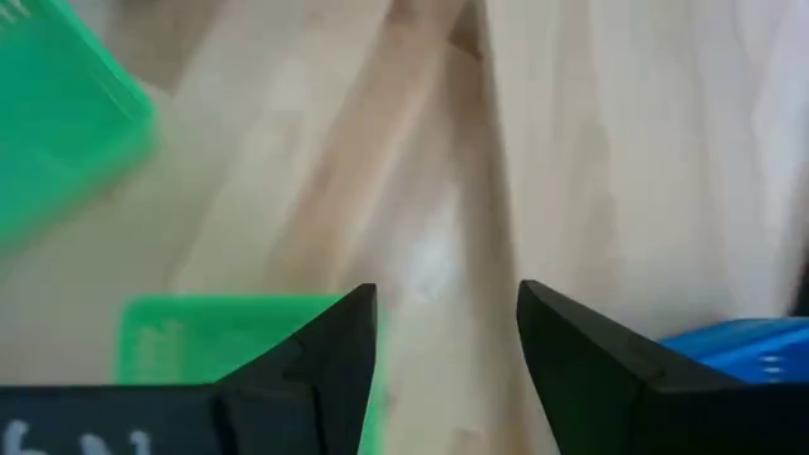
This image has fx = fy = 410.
<question>How far off are the gripper fingertips from the green basket at pixel (77, 118) in cm?</question>
<answer>23.5 cm from the fingertips.</answer>
